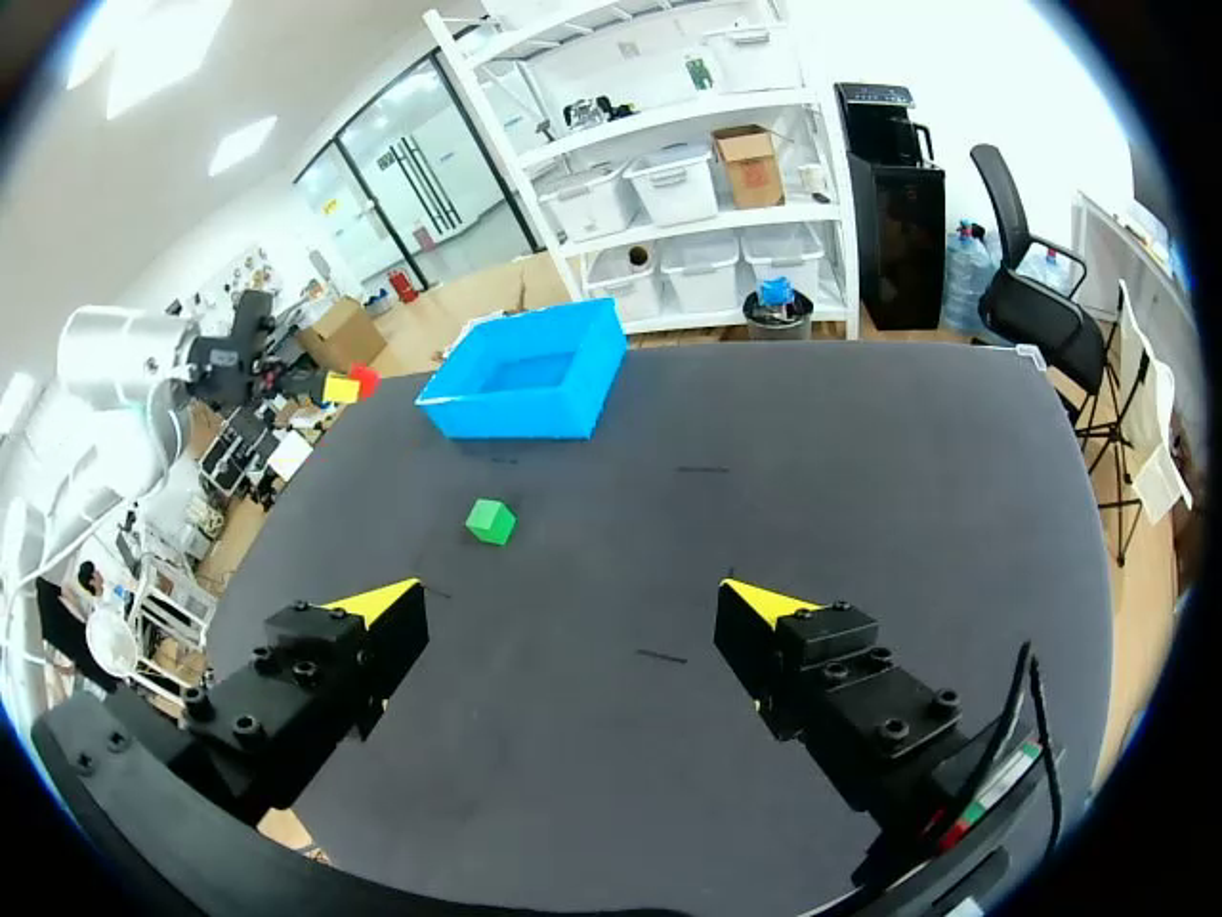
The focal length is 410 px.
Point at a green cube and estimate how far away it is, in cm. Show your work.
Pixel: (489, 518)
Edges: (468, 514), (515, 530)
Apparent size = √((515 - 468)² + (530 - 514)²) = 50 px
Actual size ≈ 4.6 cm
Distance = focal length · actual size / apparent size = 410 · 4.6 / 50 = 37.7 cm
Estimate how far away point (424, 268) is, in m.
3.980
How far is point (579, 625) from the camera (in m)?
0.284
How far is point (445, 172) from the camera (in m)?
3.037
